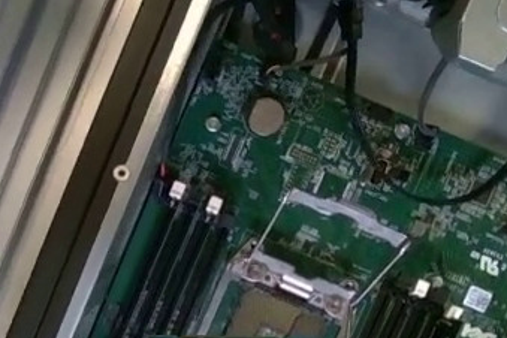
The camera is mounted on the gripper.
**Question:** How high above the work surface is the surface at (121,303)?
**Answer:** 2.1 centimeters.

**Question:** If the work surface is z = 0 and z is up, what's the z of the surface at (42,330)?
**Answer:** 17.1 centimeters.

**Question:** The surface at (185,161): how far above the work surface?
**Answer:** 2.0 centimeters.

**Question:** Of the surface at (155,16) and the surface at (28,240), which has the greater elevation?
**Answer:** The surface at (155,16).

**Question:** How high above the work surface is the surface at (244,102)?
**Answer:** 2.1 centimeters.

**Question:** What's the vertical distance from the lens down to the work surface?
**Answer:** 34.1 centimeters.

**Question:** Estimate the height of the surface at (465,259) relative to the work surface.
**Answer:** 1.7 centimeters.

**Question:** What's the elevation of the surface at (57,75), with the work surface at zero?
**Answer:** 0.0 centimeters.

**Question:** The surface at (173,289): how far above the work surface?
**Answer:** 2.4 centimeters.

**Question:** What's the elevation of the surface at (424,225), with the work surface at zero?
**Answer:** 2.0 centimeters.

